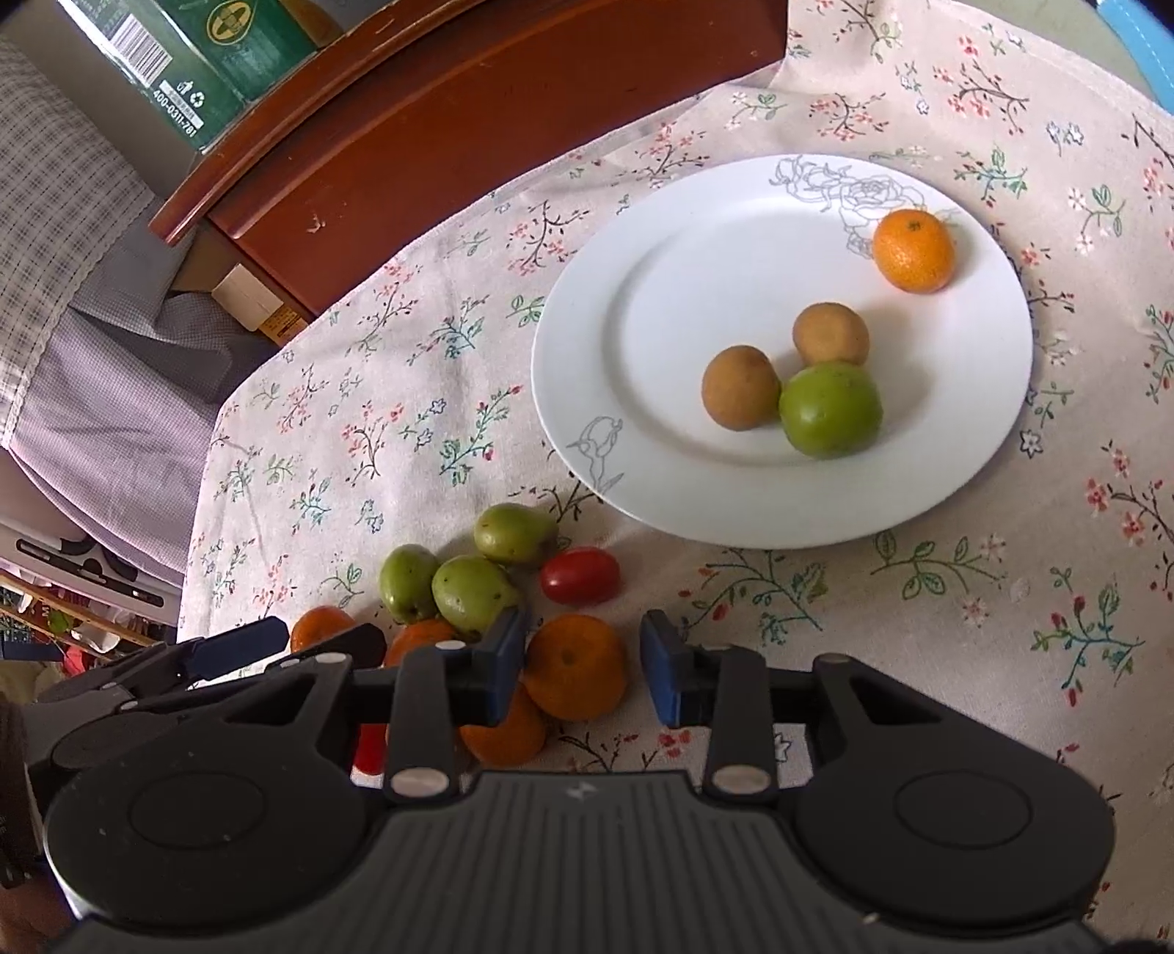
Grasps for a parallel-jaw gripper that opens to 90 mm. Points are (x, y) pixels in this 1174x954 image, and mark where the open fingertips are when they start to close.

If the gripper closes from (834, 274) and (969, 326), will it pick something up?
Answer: No

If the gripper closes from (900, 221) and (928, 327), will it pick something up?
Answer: Yes

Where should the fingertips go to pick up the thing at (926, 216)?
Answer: [[847, 261], [980, 278]]

